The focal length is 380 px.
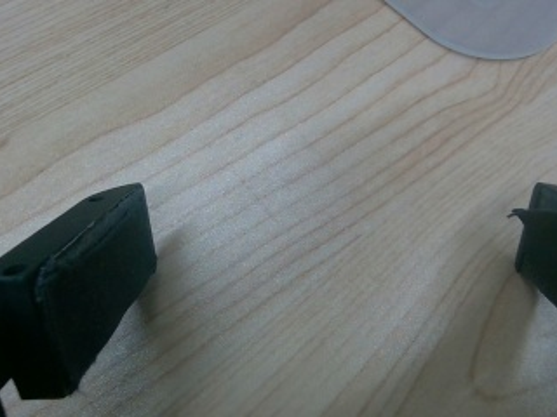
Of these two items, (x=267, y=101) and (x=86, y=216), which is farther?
(x=267, y=101)

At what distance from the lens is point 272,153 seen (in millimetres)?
114

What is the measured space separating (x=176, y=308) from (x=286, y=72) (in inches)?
3.17

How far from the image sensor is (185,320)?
99mm

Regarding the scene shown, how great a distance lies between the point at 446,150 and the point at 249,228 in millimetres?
64

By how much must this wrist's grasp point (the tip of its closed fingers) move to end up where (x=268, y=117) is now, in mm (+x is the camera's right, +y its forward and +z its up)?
(-22, 8, 31)

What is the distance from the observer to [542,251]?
7.7 cm

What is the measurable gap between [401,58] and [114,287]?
11.0 centimetres

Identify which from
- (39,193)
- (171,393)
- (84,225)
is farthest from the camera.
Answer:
(39,193)

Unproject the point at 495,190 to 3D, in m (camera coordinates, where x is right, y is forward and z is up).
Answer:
(0.063, 0.106, 0.005)

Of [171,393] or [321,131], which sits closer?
[171,393]

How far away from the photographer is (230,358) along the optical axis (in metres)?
0.094

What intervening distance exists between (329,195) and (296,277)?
0.025 metres

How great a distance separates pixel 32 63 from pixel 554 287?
16.4cm

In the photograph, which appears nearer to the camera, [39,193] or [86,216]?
[86,216]

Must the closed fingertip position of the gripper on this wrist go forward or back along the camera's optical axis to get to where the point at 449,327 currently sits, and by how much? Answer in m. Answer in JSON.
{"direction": "back", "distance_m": 0.018}

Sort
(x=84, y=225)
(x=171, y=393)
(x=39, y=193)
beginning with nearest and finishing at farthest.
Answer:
1. (x=84, y=225)
2. (x=171, y=393)
3. (x=39, y=193)

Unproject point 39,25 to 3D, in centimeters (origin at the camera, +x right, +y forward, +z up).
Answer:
(-8.3, 13.7, 6.4)

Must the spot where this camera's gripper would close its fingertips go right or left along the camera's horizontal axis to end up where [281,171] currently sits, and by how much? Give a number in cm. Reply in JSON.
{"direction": "left", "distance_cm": 1.8}

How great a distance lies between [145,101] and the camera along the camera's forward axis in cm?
12.4

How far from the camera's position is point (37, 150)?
11.9 cm

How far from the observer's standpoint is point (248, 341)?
96mm

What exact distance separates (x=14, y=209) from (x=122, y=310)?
59 mm

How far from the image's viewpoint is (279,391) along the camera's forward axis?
0.298 feet

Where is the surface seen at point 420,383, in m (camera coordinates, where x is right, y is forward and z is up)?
(0.034, 0.089, -0.042)

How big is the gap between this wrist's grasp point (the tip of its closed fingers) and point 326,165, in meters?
0.015

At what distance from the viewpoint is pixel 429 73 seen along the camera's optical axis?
12.1 centimetres
